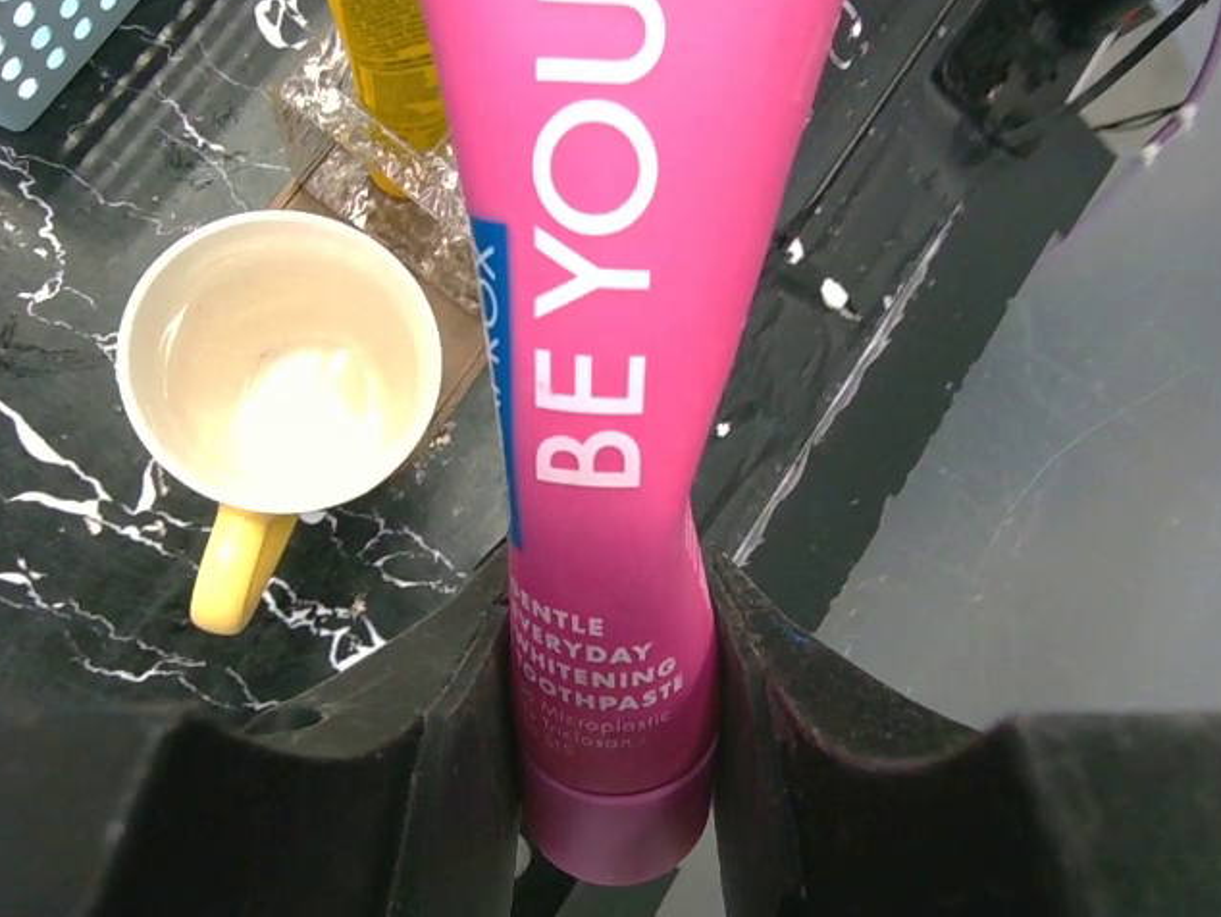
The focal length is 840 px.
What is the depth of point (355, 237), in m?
0.225
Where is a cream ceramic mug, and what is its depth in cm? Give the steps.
Location: (280, 338)
Edge pixels: (137, 287), (354, 498)
Apparent span = √((354 − 137)² + (498 − 287)²) = 303 px
True span ≈ 7.6 cm
Depth = focal length × true span ÷ apparent span = 840 × 7.6 ÷ 303 = 21.1 cm
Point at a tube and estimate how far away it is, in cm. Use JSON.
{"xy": [630, 97], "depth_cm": 6.2}
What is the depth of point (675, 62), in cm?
6.1
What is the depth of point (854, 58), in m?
0.423
